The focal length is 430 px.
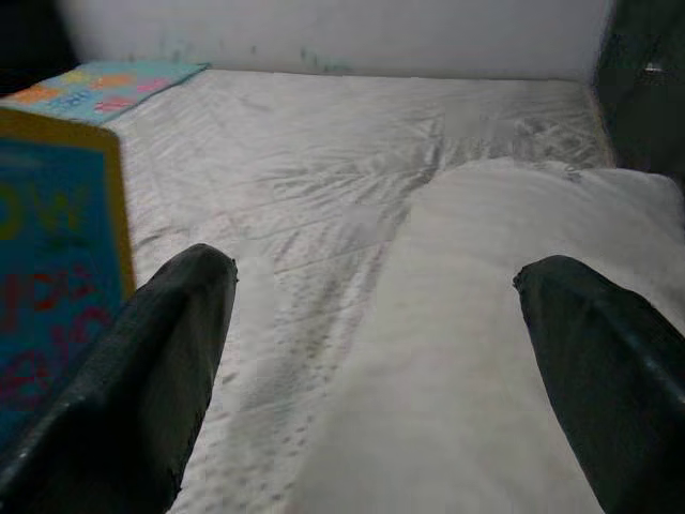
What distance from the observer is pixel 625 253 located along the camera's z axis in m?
0.357

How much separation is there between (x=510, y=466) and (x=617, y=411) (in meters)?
0.203

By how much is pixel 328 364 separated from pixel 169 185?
538mm

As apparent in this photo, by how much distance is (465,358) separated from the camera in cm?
30.3

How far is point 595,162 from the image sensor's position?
0.803 m

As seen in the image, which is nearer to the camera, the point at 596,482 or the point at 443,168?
the point at 596,482

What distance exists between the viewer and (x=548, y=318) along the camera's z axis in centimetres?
9.1

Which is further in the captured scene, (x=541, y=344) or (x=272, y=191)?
(x=272, y=191)

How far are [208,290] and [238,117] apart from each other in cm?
111.0

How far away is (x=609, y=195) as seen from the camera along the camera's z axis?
44.4 centimetres

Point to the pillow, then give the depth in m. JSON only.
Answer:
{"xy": [482, 352], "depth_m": 0.302}

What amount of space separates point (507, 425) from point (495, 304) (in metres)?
0.098

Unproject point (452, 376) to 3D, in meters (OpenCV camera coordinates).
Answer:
(0.075, 0.083, 0.296)

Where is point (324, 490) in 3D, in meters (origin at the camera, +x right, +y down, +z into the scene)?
(-0.011, 0.154, 0.285)

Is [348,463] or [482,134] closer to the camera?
[348,463]

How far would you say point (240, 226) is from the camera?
2.365 feet

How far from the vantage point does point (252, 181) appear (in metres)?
0.837

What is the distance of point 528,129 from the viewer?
0.925m
